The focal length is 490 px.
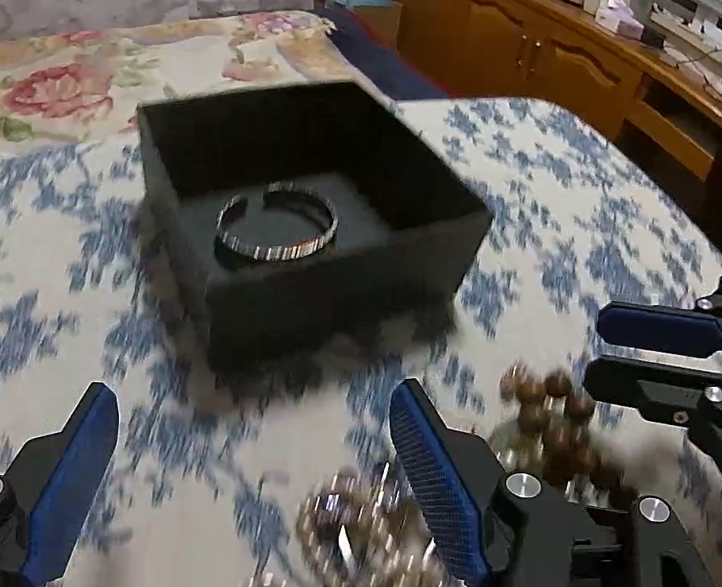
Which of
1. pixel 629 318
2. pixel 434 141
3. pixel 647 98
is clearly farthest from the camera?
pixel 647 98

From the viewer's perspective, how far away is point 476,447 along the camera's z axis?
0.098 metres

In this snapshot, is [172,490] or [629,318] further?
[629,318]

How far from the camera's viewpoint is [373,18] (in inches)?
66.73

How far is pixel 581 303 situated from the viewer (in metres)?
0.271

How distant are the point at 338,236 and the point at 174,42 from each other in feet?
3.691

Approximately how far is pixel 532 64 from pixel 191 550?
160.4 cm

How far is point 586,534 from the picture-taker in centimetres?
7.5

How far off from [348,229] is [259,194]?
0.055 m

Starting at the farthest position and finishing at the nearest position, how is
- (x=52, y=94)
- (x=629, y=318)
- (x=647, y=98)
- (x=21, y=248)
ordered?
1. (x=647, y=98)
2. (x=52, y=94)
3. (x=21, y=248)
4. (x=629, y=318)

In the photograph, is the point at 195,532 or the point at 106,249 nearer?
the point at 195,532

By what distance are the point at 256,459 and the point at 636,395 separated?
0.139 metres

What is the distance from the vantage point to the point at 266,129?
0.845 feet

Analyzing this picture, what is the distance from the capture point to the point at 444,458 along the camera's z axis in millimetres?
94

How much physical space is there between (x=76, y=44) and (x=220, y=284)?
49.43 inches

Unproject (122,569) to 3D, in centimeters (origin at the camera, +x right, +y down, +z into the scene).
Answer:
(-7.4, 9.5, 13.1)

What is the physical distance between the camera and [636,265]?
1.021 feet

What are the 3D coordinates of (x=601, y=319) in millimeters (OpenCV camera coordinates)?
(102, 12, 188)

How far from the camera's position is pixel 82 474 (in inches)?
3.25

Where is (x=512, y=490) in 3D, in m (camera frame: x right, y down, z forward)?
(0.029, 0.035, 0.081)

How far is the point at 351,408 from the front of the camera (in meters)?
0.195

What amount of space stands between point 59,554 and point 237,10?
7.413 ft

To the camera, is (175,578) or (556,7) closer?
(175,578)
